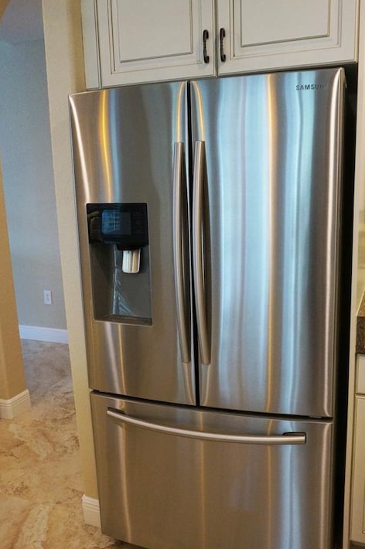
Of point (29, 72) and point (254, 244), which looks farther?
point (29, 72)

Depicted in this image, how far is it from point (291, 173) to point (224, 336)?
1.79 ft

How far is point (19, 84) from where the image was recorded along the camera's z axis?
14.0 feet

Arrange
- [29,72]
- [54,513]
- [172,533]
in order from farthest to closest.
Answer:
[29,72] > [54,513] > [172,533]

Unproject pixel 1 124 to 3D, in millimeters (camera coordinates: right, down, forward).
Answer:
(-1596, -1329, 4427)

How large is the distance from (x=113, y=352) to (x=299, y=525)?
87 centimetres

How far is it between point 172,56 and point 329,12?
49 centimetres

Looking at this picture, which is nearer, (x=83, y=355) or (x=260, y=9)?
(x=260, y=9)

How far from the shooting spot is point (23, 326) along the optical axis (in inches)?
186

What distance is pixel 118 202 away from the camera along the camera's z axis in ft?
5.34

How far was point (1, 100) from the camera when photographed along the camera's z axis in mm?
4374

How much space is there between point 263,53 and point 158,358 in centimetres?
103

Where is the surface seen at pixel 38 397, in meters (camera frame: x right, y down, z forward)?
(-1.00, 0.86, 3.40)

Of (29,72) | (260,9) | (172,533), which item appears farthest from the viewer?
(29,72)

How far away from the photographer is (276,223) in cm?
145

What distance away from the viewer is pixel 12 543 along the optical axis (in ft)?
6.69

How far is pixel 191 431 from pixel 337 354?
0.55 m

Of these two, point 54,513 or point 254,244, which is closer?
point 254,244

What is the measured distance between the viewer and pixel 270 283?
4.85 ft

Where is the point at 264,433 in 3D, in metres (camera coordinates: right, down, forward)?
(0.27, 0.52, 1.57)

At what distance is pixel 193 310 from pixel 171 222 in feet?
0.97

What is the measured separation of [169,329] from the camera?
1.63 m

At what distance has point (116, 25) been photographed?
1.65m
